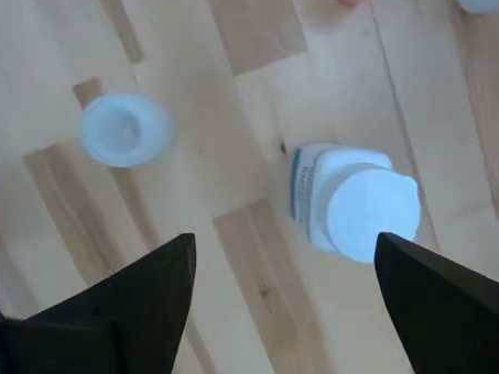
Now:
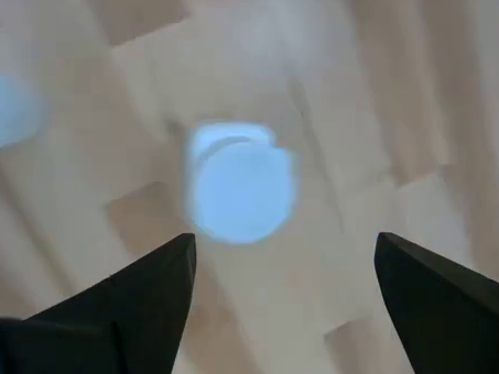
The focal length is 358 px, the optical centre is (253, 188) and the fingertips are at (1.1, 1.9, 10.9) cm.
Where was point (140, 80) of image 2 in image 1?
[257, 106]
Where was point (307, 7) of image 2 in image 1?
[418, 43]
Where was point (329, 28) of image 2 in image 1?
[439, 63]
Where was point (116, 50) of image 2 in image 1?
[238, 78]
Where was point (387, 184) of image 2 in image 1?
[486, 215]
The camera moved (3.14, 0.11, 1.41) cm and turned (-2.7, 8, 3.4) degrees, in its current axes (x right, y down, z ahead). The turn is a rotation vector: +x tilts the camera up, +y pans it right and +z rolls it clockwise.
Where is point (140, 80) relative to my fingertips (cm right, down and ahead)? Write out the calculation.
In image 1: (257, 106)
Lens distortion: small
Corrected for the turn = (257, 106) rotated by (2.7, -8, -3.4) degrees = (201, 89)
Parallax in x = 201 - 140 = 61 px
Pixels from centre = 201 - 253 = -52 px
Depth = (focal length * move right - pixels from centre * move ahead) / parallax = (358 * 3.14 - (-52) * 1.41) / 61 = (1124.12 - (-73.32)) / 61 = 1197.44 / 61 = 19.6 cm
Right of the camera = (x - centre x) * depth / focal length = (140 - 253) * 19.6 / 358 = -6.2 cm
Down from the camera = (y - centre y) * depth / focal length = (80 - 188) * 19.6 / 358 = -5.9 cm
Offset = (right, down, depth) - fingertips = (-6.2, -5.9, 19.6) - (1.1, 1.9, 10.9) = (-7.3, -7.8, 8.7) cm
Between the fingers? no
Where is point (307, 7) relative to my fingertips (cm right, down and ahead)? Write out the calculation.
In image 1: (418, 43)
Lens distortion: small
Corrected for the turn = (418, 43) rotated by (2.7, -8, -3.4) degrees = (354, 23)
Parallax in x = 354 - 307 = 47 px
Pixels from centre = 354 - 253 = 101 px
Depth = (focal length * move right - pixels from centre * move ahead) / parallax = (358 * 3.14 - 101 * 1.41) / 47 = (1124.12 - 142.41) / 47 = 981.71 / 47 = 20.9 cm
Right of the camera: about 3.2 cm
Down from the camera: about -10.8 cm
Offset = (right, down, depth) - fingertips = (3.2, -10.8, 20.9) - (1.1, 1.9, 10.9) = (2.1, -12.7, 10.0) cm
Between the fingers? no
